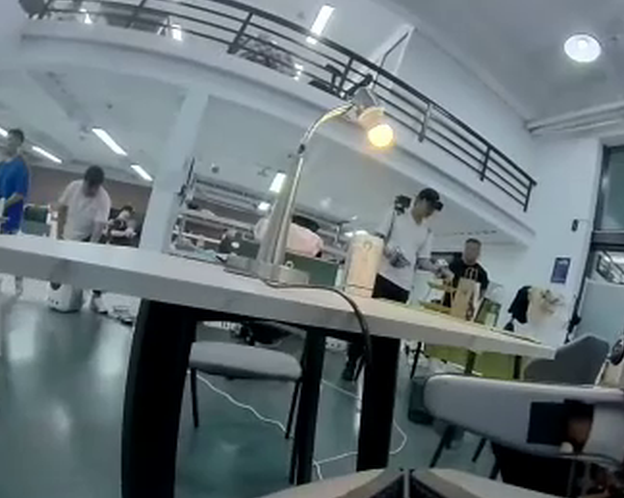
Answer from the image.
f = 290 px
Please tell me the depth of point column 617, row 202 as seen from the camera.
About 124.1 in

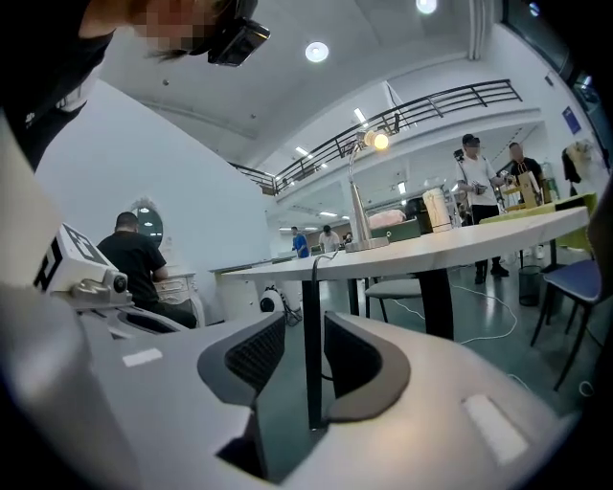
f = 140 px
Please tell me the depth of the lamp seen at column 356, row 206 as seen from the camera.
About 18.5 in

